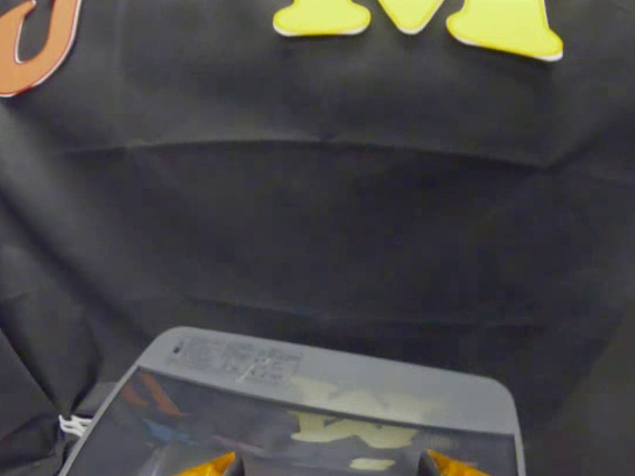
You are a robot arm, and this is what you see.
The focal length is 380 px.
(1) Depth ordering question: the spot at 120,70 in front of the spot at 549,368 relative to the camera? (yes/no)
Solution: Yes.
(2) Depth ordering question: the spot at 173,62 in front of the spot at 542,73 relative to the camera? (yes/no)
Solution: No.
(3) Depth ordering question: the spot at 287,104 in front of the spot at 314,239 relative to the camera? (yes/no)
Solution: Yes.
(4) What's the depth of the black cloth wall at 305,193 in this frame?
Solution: 0.336 meters.
